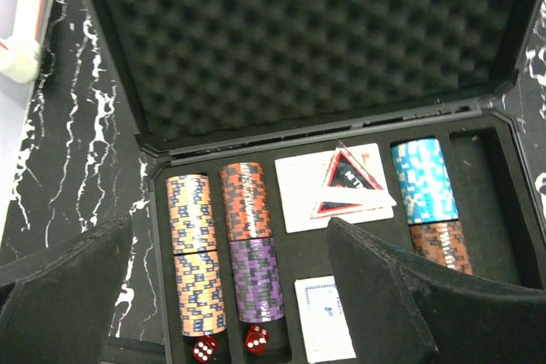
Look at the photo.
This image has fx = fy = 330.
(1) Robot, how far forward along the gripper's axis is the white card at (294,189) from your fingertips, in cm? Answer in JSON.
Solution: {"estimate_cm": 9.8}
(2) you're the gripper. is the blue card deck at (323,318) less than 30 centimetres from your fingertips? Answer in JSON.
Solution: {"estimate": true}
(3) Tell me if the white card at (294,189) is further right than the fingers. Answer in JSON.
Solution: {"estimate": true}
